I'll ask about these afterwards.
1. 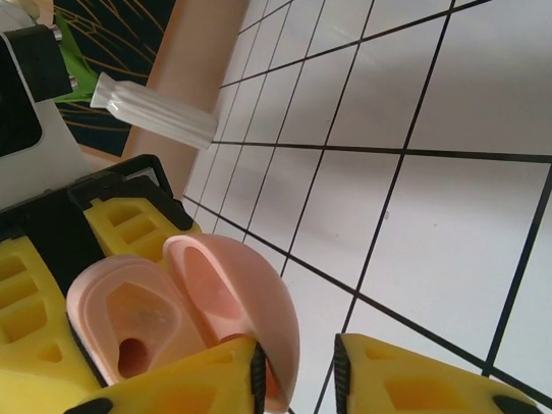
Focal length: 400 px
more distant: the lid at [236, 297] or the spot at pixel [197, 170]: the spot at pixel [197, 170]
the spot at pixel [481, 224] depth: 202 mm
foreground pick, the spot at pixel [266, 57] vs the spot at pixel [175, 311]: the spot at pixel [175, 311]
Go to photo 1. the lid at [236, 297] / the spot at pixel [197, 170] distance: 618 mm
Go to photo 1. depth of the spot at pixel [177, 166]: 760 mm
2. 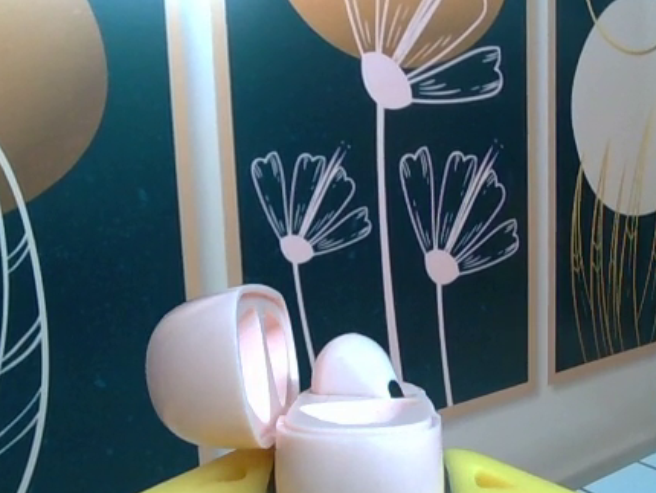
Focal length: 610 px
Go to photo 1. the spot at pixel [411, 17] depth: 300 mm
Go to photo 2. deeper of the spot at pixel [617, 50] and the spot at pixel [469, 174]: the spot at pixel [617, 50]
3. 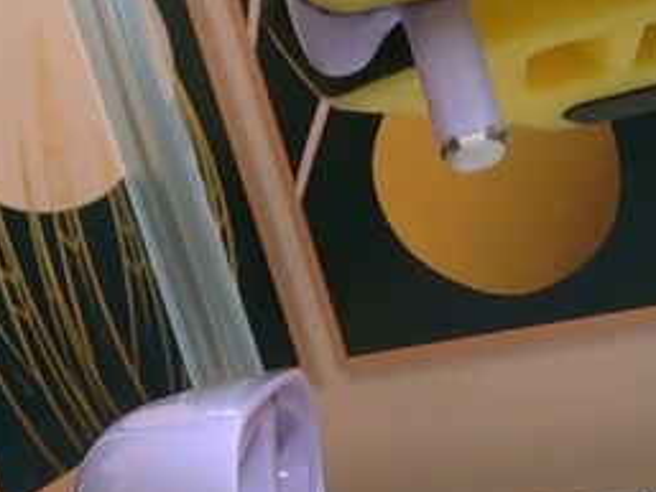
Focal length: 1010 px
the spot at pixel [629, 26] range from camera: 110 mm
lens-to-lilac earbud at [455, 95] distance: 89 mm
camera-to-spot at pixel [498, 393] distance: 729 mm
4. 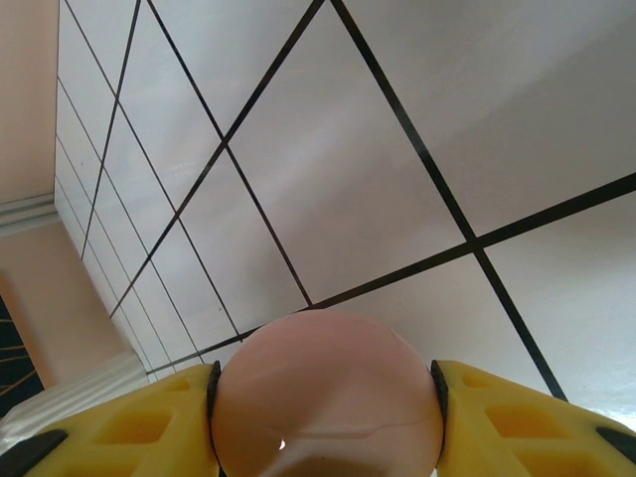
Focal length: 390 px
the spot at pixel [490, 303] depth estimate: 130 mm
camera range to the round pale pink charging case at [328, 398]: 77 mm
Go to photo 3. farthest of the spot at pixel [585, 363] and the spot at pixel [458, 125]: the spot at pixel [585, 363]
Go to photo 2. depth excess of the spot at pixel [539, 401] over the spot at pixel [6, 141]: 257 mm
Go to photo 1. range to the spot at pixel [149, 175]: 172 mm
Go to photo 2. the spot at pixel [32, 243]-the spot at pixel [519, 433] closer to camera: the spot at pixel [32, 243]
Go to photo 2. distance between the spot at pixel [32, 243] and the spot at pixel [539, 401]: 507 mm
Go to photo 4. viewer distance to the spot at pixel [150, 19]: 221 mm
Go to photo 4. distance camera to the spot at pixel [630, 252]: 97 mm
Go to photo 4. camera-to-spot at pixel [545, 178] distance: 106 mm
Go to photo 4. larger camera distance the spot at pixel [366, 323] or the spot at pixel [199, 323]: the spot at pixel [199, 323]
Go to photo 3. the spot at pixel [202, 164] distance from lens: 799 mm
